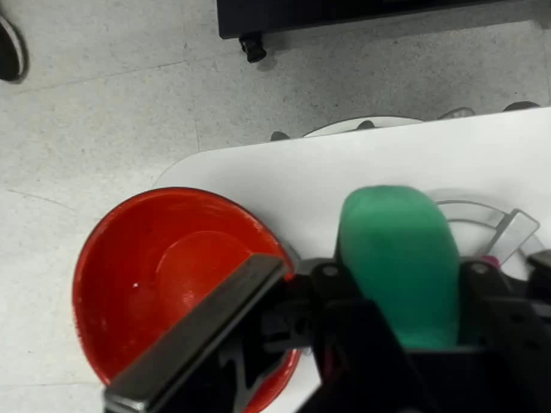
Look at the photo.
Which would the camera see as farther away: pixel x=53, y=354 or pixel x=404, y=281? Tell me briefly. I'd go with pixel x=53, y=354.
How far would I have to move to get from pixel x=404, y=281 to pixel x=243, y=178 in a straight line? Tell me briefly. approx 0.252 m
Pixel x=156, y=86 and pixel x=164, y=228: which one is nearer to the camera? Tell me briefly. Closer: pixel x=164, y=228
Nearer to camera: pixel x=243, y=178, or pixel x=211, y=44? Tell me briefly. It's pixel x=243, y=178.
